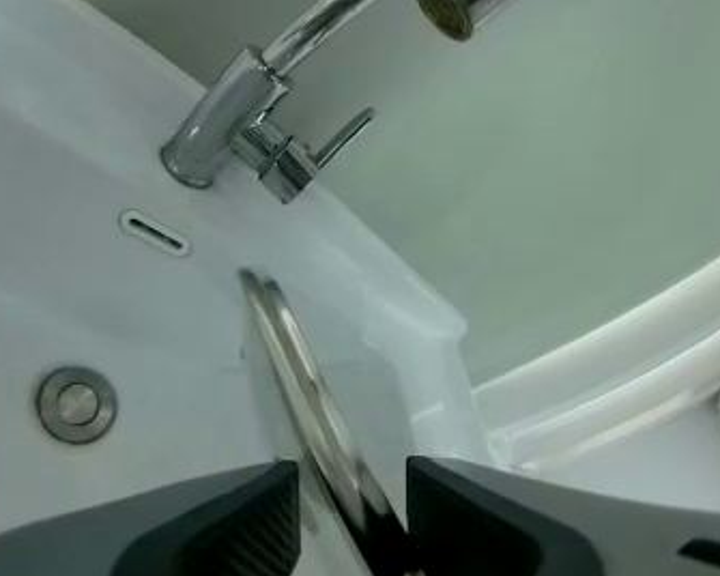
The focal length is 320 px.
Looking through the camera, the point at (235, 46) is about 0.318 metres away.
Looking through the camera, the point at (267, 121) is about 0.217 metres away.
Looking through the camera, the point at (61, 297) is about 0.205 metres away.
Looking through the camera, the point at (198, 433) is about 0.270 metres away.
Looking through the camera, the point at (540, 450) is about 1.527 metres away.
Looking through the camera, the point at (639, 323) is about 0.986 metres away.
